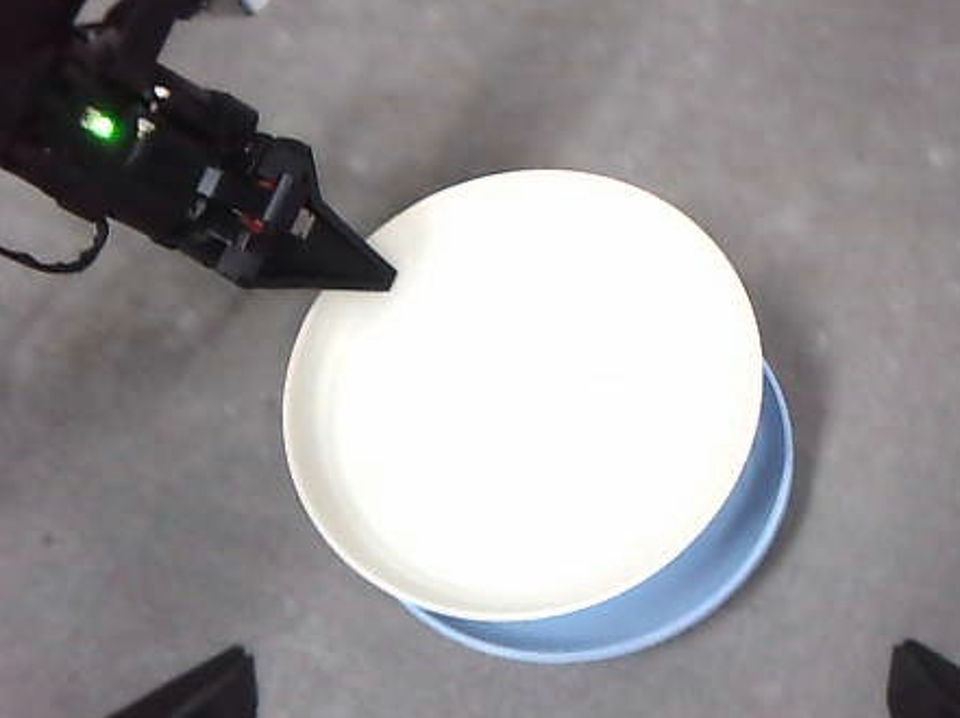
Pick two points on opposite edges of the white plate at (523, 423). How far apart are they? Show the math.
True size ≈ 20.0 cm
Edge pixels: (352, 567), (695, 224)
Apparent size = √((695 − 352)² + (567 − 224)²) = 485 px
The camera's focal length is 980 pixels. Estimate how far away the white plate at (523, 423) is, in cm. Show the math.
Distance from the camera = focal length × true size / apparent size = 980 × 20.0 / 485 = 40.4 cm
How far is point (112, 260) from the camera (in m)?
0.559
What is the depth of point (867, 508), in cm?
43.6
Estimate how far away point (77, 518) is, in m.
0.478
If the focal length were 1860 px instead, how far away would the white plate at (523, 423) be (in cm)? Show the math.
Distance from the camera = focal length × true size / apparent size = 1860 × 20.0 / 485 = 76.7 cm
